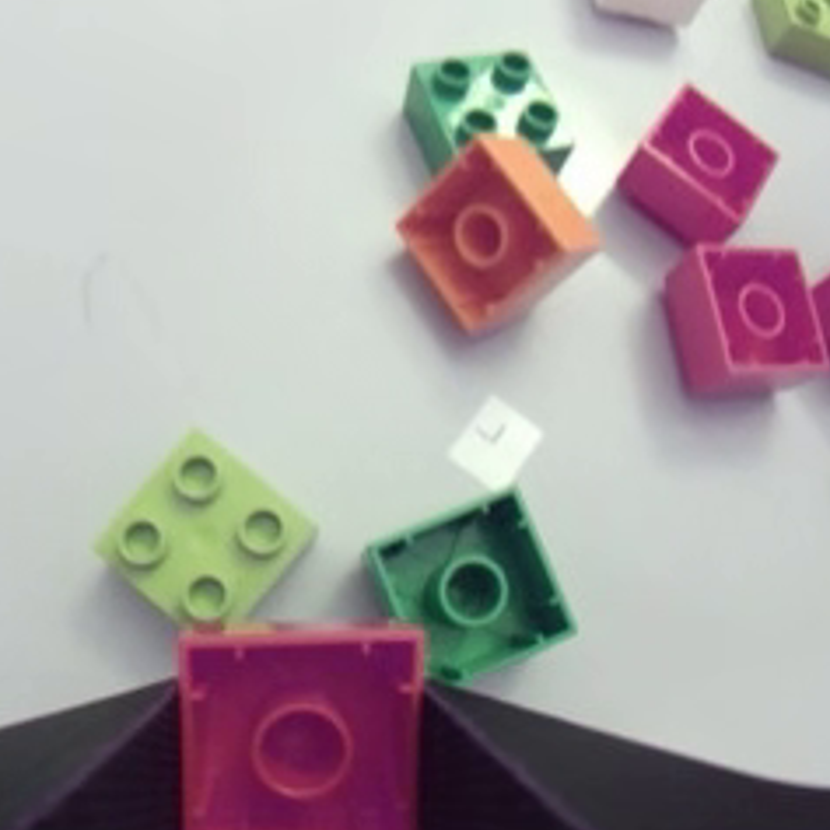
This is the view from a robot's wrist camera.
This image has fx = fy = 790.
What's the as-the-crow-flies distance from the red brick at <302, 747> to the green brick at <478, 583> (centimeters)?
about 6.5 cm

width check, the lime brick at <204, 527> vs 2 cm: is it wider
yes

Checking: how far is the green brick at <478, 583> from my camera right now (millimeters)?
about 153 mm

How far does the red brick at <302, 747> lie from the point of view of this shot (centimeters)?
about 10.0 cm

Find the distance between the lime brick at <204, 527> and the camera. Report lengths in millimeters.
about 150 mm

